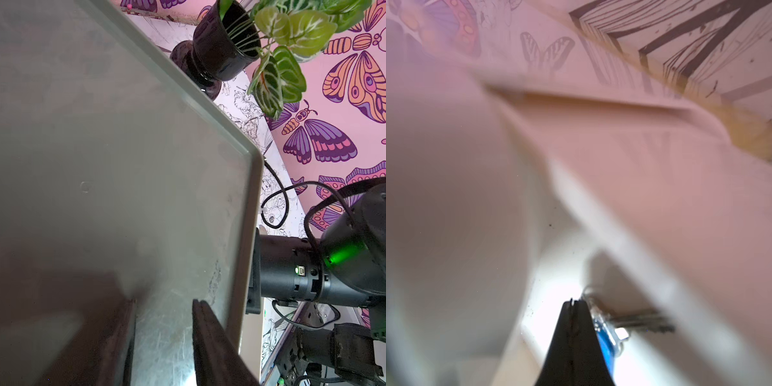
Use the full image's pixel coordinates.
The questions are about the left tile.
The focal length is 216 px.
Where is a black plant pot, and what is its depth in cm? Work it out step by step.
Position in the image: (221, 50)
Edge pixels: (198, 24), (244, 69)
Span in pixels = √((244 - 198)² + (69 - 24)²) = 64 px
Actual span ≈ 8.7 cm
Depth = focal length × actual span / span in pixels = 216 × 8.7 / 64 = 29.4 cm
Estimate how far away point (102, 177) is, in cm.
11.0
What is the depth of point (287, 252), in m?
0.192
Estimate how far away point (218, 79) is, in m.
0.334
